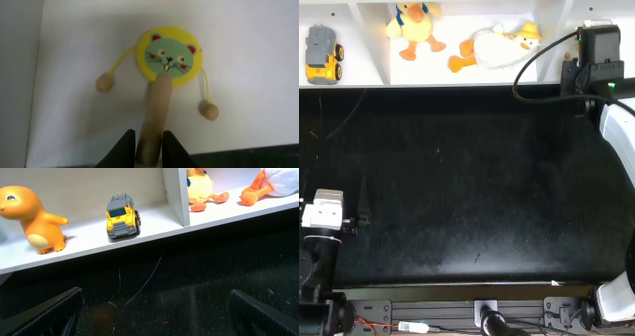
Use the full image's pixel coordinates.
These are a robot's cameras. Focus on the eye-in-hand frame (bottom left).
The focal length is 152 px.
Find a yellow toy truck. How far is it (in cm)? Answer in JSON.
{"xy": [122, 217], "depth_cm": 28.7}
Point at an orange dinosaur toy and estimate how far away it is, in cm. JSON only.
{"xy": [32, 217], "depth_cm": 28.5}
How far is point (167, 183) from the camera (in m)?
0.369
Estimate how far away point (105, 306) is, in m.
0.293
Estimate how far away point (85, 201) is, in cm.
44.2
